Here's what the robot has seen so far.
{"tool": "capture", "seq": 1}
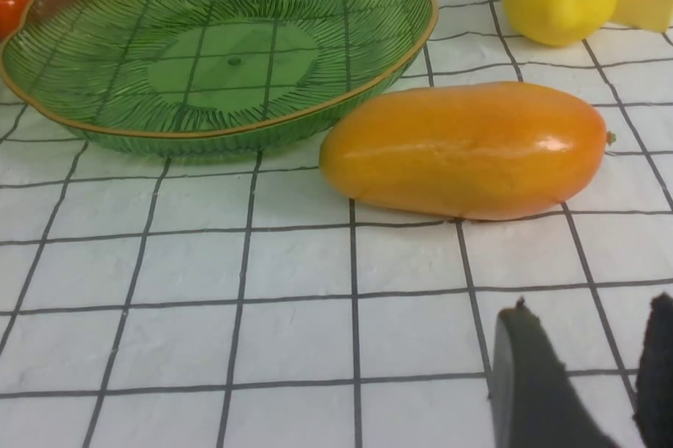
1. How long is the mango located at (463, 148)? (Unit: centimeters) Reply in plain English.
Estimated 11.8 centimeters.
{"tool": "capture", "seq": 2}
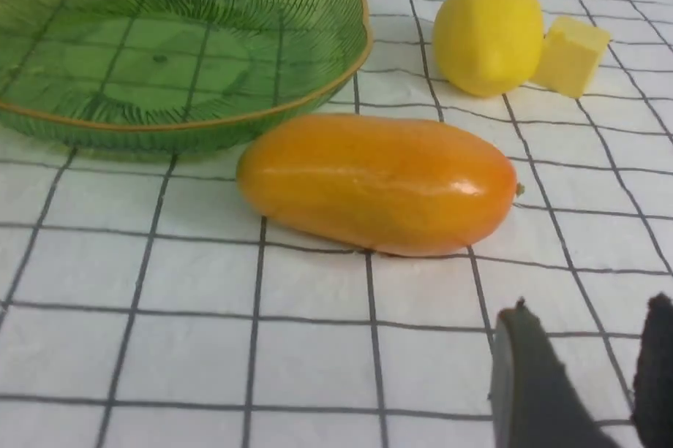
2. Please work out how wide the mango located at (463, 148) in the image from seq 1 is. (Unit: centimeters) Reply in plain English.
Close to 5.6 centimeters.
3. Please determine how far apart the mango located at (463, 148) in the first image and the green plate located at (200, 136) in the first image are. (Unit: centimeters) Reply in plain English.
About 11.8 centimeters, straight-line.
